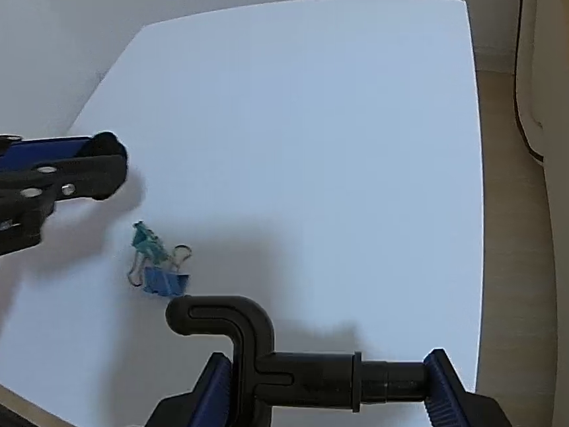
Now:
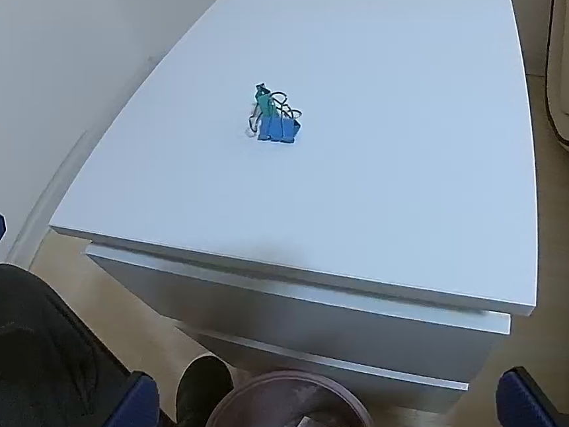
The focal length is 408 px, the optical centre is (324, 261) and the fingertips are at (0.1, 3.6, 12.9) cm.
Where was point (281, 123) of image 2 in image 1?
[165, 278]
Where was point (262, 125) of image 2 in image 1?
[145, 278]
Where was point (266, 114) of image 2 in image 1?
[148, 265]
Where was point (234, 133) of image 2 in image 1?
[116, 287]
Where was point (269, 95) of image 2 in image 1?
[149, 240]
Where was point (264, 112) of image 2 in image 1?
[146, 261]
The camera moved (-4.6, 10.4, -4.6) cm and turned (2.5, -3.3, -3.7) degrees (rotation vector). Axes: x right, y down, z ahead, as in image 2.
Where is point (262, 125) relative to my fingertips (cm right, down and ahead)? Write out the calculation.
In image 1: (145, 278)
Lens distortion: large, but it has little effect on this depth
Without the rotation = (145, 278) rotated by (-2.5, 3.3, 3.7) degrees = (171, 285)
Parallax in y = 285 − 125 = 160 px
Pixels from centre = 285 − 261 = 24 px
Depth = (focal length × move down − pixels from centre × move ahead) / parallax = (408 × 10.4 − 24 × (-4.6)) / 160 = (4243.2 − (-110.4)) / 160 = 4353.6 / 160 = 27.2 cm
Right of the camera ≈ -4.3 cm
Down from the camera ≈ -9.5 cm
Offset = (right, down, depth) − fingertips = (-4.3, -9.5, 27.2) − (0.1, 3.6, 12.9) = (-4.4, -13.1, 14.3) cm
If I closed now, would that point be between the fingertips? no
